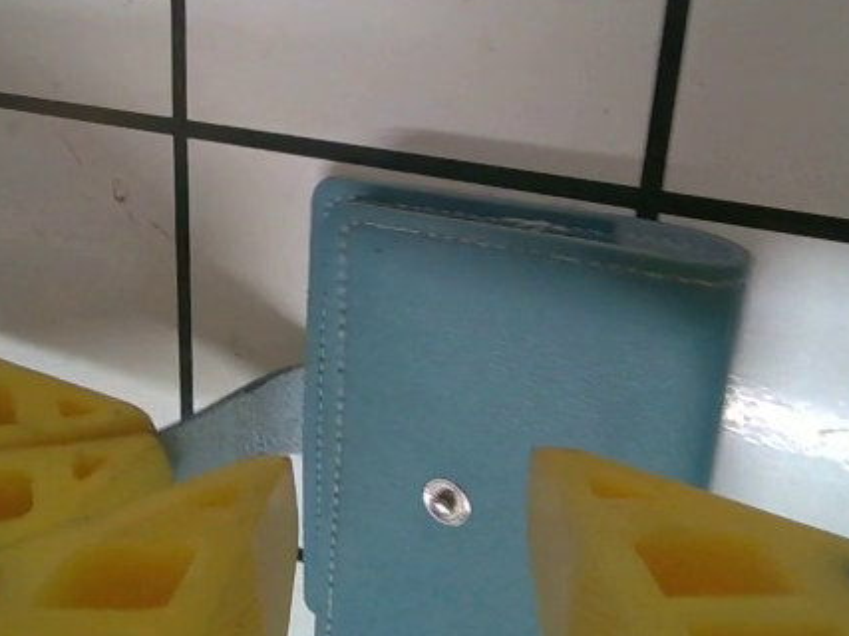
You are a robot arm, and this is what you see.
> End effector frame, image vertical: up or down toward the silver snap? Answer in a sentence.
Per the wrist feed, pointing the jaws at the silver snap needs a move down.
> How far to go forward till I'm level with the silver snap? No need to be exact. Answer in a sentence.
In the gripper's forward direction, the gap from the tips to the silver snap measures 36 mm.
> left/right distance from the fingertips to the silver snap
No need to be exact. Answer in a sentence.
The left/right gap between the gripper fingers and the silver snap measures 8 mm to the right.
